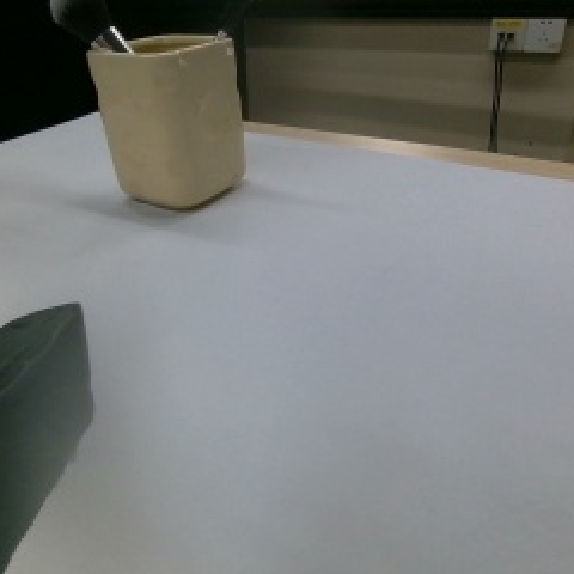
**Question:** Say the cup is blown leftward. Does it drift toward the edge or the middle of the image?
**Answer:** the edge

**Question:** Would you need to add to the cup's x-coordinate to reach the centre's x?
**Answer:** yes

